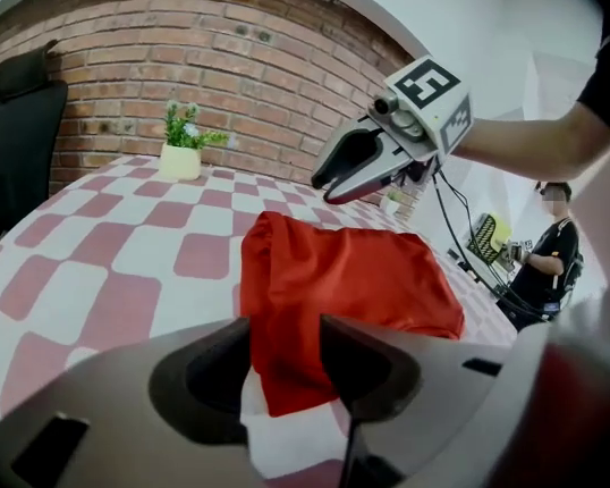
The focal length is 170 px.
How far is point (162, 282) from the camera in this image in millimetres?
137

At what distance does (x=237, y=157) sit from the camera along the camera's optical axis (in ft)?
1.647

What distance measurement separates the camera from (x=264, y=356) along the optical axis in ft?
0.400

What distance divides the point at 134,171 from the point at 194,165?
161 millimetres

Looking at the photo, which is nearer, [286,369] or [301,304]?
[286,369]

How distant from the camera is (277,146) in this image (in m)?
0.530

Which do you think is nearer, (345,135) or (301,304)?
(301,304)

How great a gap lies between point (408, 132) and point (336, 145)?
0.274ft

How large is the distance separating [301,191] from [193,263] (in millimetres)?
454

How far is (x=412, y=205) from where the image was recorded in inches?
38.31

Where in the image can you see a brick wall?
(208,49)

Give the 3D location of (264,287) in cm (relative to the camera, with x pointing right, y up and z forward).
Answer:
(-3.9, -4.3, 16.1)

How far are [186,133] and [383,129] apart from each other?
0.367m

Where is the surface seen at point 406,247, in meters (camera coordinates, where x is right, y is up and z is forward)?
(0.201, -0.009, 0.317)

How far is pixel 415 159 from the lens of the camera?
0.482 feet

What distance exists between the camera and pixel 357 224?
494 millimetres

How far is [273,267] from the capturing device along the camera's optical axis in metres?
0.172

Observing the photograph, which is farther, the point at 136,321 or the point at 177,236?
the point at 177,236
